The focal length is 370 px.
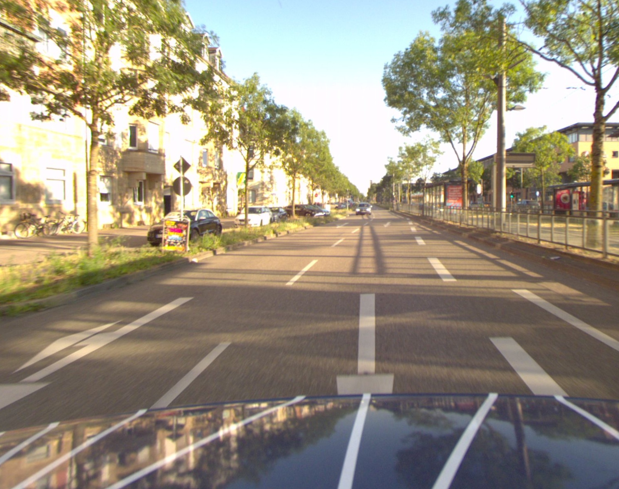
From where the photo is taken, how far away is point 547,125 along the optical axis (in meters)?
30.2

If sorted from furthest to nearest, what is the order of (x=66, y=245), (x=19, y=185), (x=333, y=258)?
(x=19, y=185)
(x=66, y=245)
(x=333, y=258)

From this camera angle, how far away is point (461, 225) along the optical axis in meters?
17.4

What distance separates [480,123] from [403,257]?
14.2m

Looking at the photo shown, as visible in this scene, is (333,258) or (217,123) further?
(217,123)

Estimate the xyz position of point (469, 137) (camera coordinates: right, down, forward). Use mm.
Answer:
(9285, -6158, 19940)

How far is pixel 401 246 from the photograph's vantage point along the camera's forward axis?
13055mm

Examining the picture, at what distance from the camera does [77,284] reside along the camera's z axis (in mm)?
7513

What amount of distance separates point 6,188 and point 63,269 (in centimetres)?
1136

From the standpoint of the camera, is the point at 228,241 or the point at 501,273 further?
the point at 228,241

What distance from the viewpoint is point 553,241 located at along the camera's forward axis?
10.7 meters

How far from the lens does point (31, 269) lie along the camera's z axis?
34.2ft

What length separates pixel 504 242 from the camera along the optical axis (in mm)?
11364

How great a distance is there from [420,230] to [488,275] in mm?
11660

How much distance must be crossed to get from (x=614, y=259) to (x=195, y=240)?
13244mm

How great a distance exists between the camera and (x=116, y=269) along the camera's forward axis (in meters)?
9.04

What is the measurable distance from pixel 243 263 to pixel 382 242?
19.9 feet

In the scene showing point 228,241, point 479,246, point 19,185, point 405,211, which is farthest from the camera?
point 405,211

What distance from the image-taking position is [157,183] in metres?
28.2

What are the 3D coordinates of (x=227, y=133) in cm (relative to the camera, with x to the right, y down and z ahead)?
(-477, -674, 2302)

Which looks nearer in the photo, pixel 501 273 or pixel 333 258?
pixel 501 273

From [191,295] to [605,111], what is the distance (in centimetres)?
988

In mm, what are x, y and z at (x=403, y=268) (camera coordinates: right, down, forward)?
(2362, 591, 9002)
